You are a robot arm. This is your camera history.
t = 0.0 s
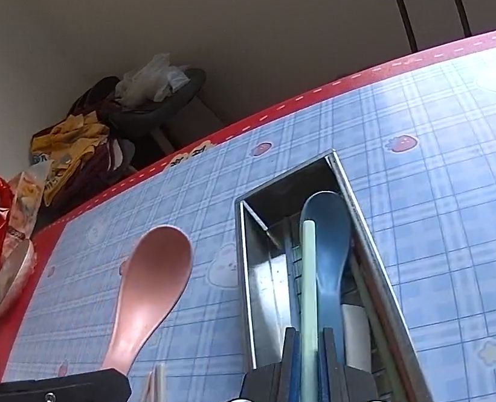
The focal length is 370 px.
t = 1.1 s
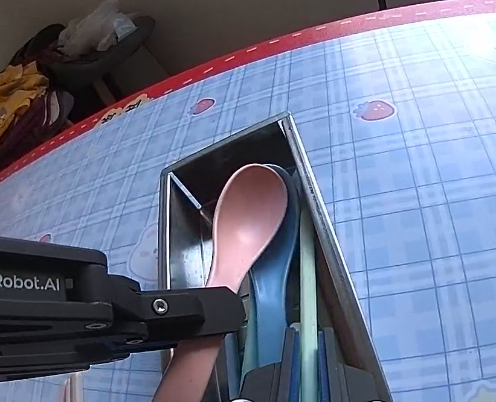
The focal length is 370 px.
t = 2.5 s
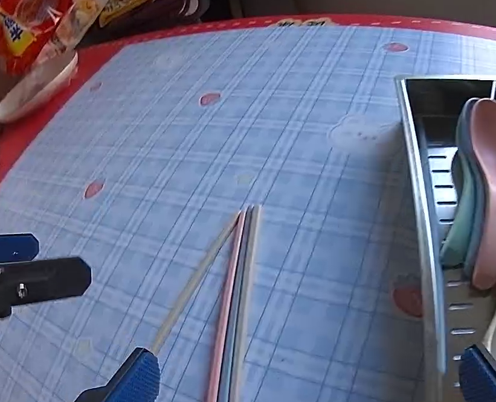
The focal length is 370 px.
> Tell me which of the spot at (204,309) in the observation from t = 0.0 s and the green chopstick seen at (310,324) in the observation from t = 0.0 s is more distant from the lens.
spot at (204,309) in the observation from t = 0.0 s
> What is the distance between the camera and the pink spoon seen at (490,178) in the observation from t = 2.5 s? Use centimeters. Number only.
20.4
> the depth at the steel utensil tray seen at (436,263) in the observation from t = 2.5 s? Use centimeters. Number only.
18.2
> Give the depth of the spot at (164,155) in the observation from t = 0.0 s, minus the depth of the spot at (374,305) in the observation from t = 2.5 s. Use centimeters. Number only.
96.8
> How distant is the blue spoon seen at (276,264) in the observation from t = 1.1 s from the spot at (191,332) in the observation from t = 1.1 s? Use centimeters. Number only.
6.4
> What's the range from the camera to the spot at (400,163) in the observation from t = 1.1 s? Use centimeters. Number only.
22.0
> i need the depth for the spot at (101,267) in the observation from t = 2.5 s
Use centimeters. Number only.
29.8
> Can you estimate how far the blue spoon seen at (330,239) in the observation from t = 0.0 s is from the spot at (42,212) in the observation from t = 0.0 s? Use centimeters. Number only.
88.8
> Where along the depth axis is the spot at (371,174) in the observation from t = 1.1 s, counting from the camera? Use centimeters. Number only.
22.5
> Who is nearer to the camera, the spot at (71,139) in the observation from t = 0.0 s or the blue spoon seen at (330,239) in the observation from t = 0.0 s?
blue spoon seen at (330,239) in the observation from t = 0.0 s
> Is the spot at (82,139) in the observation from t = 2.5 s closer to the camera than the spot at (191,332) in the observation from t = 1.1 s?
No
